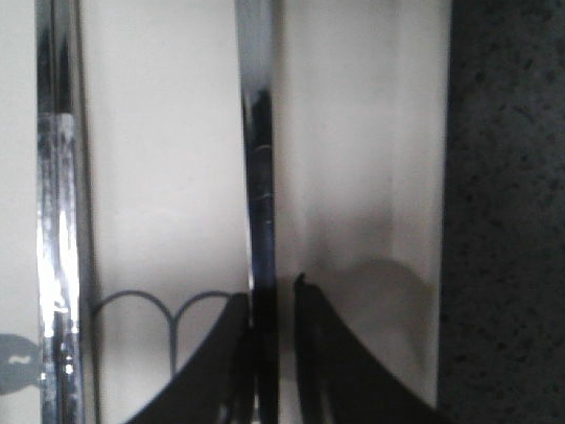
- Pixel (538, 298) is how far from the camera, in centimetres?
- 12.4 cm
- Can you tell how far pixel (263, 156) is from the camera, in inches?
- 4.6 in
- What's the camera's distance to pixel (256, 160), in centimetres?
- 11.6 cm
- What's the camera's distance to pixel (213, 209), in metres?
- 0.128 m
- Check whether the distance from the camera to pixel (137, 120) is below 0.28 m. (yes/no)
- Yes
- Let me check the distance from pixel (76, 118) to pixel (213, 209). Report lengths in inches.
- 1.6 in
